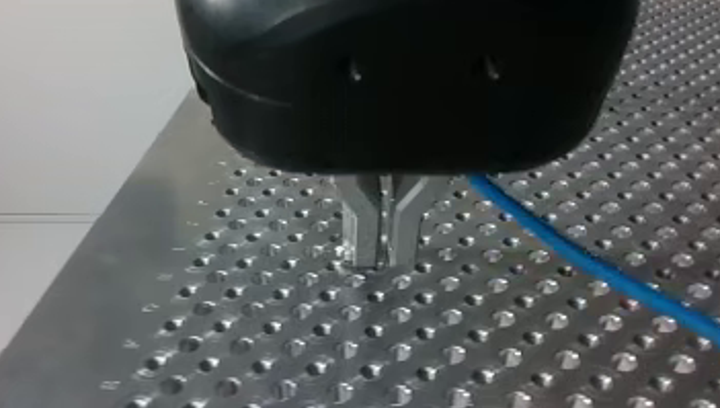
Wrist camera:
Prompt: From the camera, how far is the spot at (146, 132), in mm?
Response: ~1316 millimeters

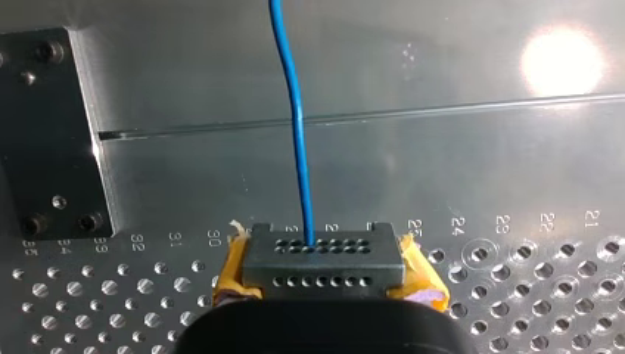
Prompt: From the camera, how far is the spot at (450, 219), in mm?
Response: ~212 millimeters

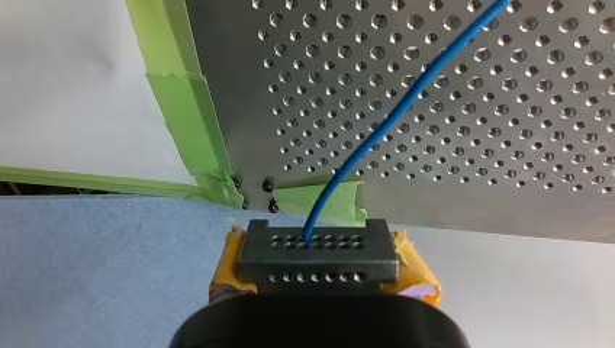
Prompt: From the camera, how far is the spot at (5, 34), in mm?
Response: ~317 millimeters

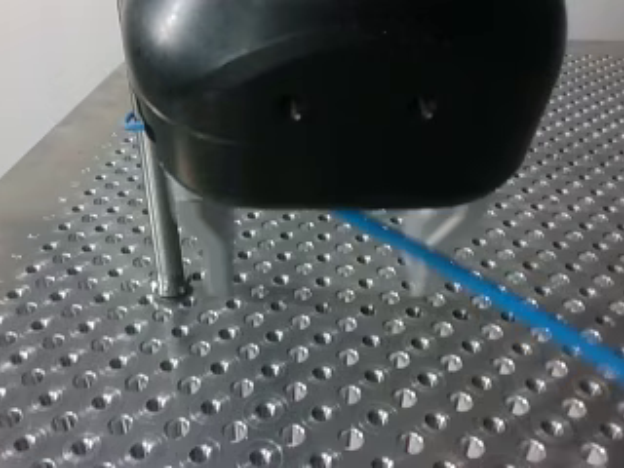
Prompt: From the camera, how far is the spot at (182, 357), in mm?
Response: ~233 millimeters

